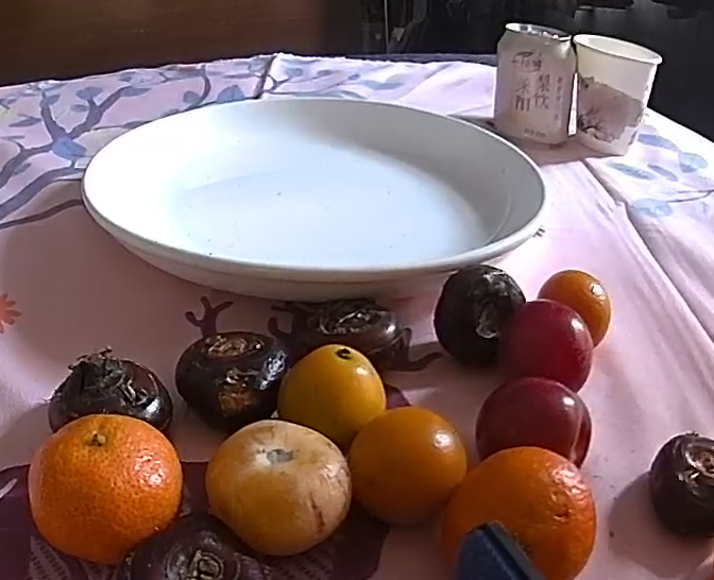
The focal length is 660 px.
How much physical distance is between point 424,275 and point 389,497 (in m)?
0.102

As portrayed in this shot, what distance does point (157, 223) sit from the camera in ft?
1.124

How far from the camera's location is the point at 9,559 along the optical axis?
0.170m

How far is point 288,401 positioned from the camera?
8.41 inches

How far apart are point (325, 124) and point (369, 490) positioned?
32.9cm

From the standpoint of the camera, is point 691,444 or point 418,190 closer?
point 691,444

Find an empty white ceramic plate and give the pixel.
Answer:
(407,138)

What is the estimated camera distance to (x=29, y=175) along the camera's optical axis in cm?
41.2

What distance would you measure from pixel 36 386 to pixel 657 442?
0.252 m

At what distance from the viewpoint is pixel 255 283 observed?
0.265 meters

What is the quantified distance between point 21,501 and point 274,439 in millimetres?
92

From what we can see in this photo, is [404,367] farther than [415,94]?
No

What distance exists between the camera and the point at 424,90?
1.996 ft

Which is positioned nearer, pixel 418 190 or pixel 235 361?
pixel 235 361

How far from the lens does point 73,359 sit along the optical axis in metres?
0.254

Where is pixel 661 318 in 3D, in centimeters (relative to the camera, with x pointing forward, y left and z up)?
(31.2, -15.9, -1.1)

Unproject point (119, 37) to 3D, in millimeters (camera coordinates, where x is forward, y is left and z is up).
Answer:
(1126, 426, 493)

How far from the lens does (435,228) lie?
357 millimetres
